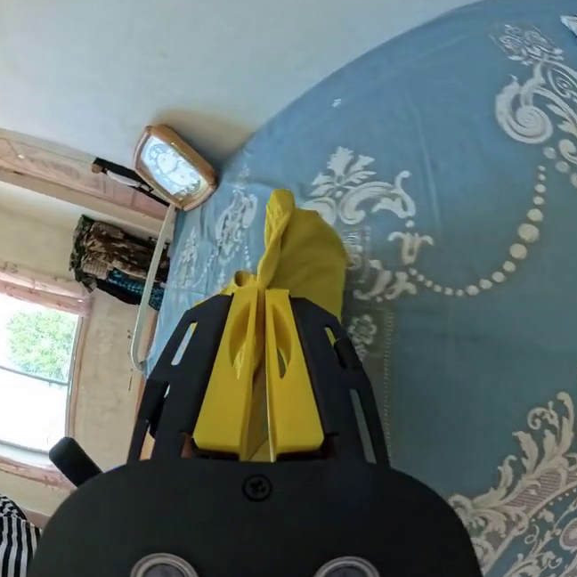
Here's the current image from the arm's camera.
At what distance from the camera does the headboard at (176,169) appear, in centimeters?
The headboard at (176,169) sits about 94.8 cm away.
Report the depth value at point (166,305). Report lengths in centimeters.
Looks like 105.6 cm.
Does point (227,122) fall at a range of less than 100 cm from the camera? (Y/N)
Y.
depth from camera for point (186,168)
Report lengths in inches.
Maybe 36.2 in.
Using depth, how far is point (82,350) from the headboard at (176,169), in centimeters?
Somewhere around 290.4 cm.
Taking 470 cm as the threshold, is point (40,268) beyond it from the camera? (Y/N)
N.
